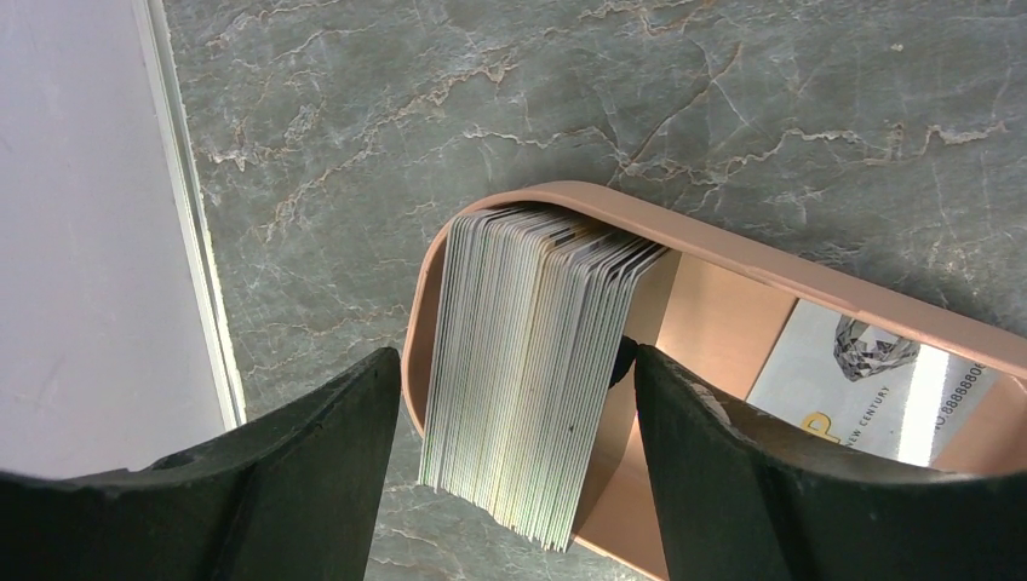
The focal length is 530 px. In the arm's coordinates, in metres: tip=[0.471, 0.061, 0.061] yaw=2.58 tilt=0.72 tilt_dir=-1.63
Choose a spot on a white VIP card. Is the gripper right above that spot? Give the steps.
White VIP card: at (867, 387)
Going straight down, the gripper lands at: (514, 357)
Offset right in the picture ~ 0.096 m
Offset up in the picture ~ -0.013 m
Picture right, in the arm's axes = (cos(yaw), sin(yaw)) = (cos(2.58), sin(2.58)) = (-0.846, 0.533)
Picture up, in the arm's axes = (-sin(yaw), cos(yaw)) = (-0.533, -0.846)
Move = offset right * picture right + offset up * picture up = 0.096 * (-0.846, 0.533) + (-0.013) * (-0.533, -0.846) = (-0.074, 0.062) m
Goal = tip + move = (0.471, 0.061) + (-0.074, 0.062) = (0.397, 0.123) m
Length of the move = sqrt((-0.074)**2 + 0.062**2) = 0.097 m
Lined up (within 0.02 m)? 0.097 >= 0.02, so no
